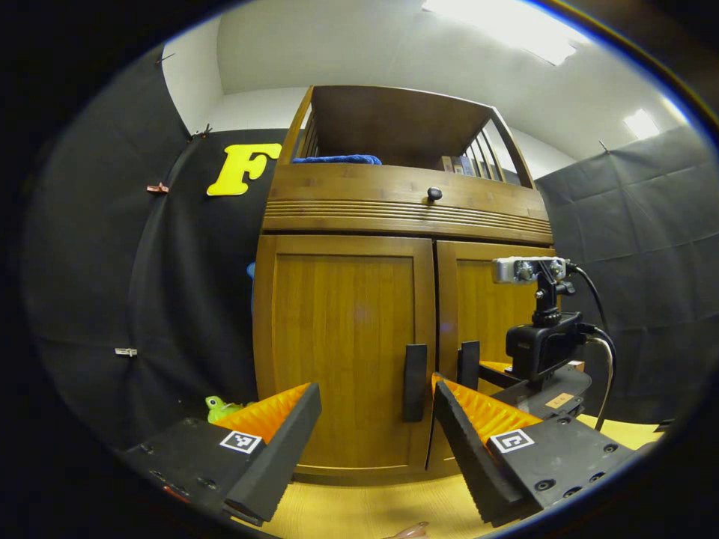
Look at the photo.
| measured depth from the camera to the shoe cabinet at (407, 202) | 38.7 centimeters. |
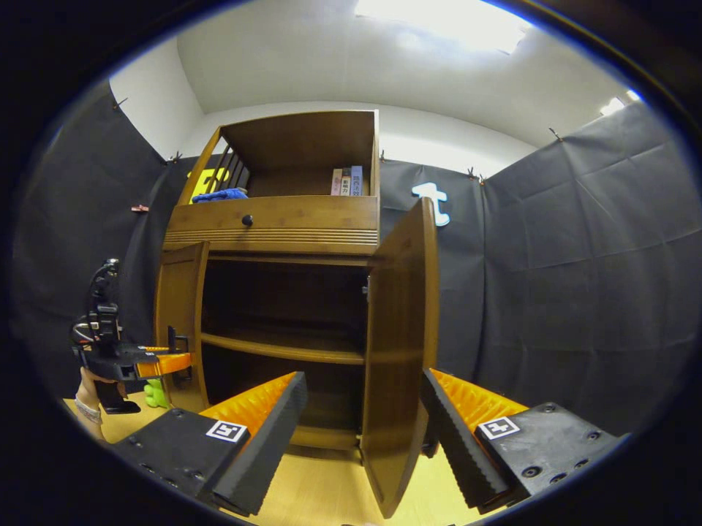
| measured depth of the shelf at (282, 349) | 46.2 centimeters. |
